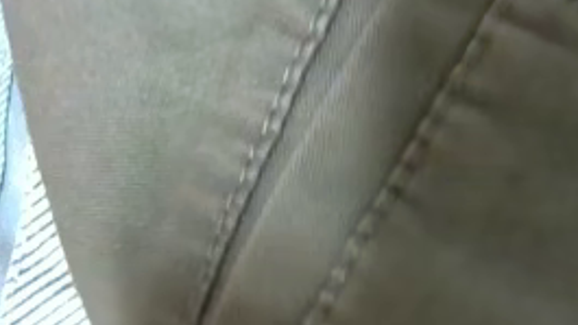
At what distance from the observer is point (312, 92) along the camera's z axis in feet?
0.395

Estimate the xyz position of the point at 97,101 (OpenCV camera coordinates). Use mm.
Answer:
(-31, -10, 129)

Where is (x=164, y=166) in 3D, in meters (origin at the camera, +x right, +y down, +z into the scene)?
(-0.020, 0.001, 0.126)

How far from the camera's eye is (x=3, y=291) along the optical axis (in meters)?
0.134

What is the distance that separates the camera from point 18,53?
13.3cm

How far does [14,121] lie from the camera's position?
0.134m

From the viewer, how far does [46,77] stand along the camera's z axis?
0.132 m

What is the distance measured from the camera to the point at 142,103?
0.127 meters

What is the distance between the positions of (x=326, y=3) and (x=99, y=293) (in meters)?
0.063

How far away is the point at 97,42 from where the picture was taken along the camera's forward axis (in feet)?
0.424

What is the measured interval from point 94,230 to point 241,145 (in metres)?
0.030

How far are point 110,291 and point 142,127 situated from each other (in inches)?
1.13

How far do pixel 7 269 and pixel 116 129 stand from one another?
3.1cm

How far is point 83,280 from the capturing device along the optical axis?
13.1 cm

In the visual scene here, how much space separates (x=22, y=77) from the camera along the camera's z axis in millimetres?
133

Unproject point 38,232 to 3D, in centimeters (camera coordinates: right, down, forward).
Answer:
(-4.1, 1.2, 13.3)
